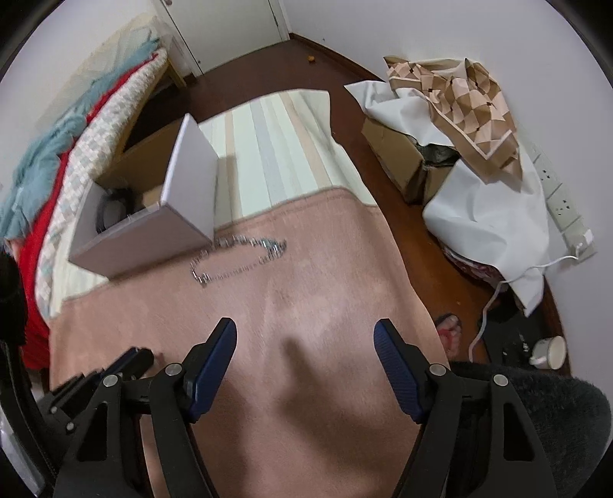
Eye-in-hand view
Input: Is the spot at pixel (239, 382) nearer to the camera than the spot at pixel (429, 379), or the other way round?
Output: the spot at pixel (429, 379)
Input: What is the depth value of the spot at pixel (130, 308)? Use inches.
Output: 7.9 in
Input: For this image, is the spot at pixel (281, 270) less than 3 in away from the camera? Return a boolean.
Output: false
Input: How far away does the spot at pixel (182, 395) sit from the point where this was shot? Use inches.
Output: 2.4 in
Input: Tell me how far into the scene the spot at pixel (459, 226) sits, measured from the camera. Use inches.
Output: 17.9 in
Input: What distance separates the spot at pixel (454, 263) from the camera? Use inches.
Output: 20.6 in
